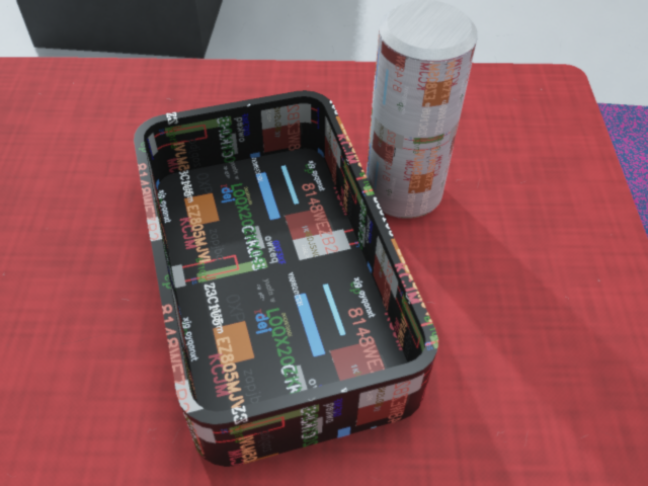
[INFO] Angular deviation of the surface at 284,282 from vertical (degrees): 90 degrees
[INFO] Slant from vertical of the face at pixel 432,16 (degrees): 90 degrees
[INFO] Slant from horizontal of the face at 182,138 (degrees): 90 degrees
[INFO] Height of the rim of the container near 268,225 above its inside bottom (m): 0.05 m
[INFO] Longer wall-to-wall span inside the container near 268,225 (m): 0.20 m
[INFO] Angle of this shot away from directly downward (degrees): 38 degrees
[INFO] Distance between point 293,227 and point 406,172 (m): 0.08 m
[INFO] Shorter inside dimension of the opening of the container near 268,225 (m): 0.12 m
